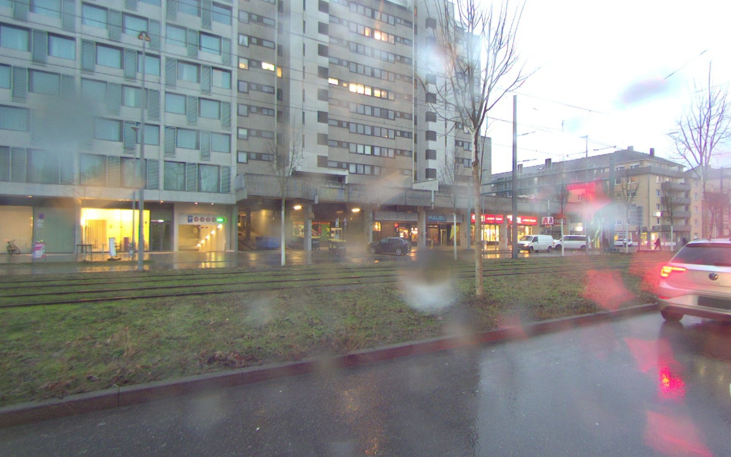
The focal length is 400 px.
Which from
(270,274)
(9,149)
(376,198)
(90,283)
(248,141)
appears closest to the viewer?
(90,283)

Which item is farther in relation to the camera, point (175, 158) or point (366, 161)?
point (366, 161)

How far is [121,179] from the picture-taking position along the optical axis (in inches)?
1258

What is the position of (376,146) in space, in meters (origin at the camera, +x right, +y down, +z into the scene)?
(1.55, -11.63, 58.29)

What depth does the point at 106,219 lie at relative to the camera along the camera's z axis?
32903 mm

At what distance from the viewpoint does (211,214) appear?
3750 centimetres

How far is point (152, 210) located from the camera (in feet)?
114

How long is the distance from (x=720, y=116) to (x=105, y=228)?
127 ft

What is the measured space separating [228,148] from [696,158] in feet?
109

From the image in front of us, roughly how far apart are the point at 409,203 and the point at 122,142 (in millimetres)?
30953

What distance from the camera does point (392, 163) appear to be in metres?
59.4

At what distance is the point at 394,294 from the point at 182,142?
3339 centimetres

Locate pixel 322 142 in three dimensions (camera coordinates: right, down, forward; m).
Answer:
(-5.50, -10.62, 50.75)

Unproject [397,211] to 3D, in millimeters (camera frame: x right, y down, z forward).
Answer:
(3637, -1882, 46204)

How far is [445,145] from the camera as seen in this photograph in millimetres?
61703

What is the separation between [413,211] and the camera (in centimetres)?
4720

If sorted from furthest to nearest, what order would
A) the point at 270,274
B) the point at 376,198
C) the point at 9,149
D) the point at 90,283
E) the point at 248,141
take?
the point at 248,141, the point at 376,198, the point at 9,149, the point at 270,274, the point at 90,283

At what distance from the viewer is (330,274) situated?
12.4m

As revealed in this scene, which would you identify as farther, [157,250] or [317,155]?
[317,155]

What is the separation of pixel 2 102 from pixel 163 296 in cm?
3142

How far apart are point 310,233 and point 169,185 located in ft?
44.6

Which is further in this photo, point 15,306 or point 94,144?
point 94,144

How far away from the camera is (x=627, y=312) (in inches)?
275
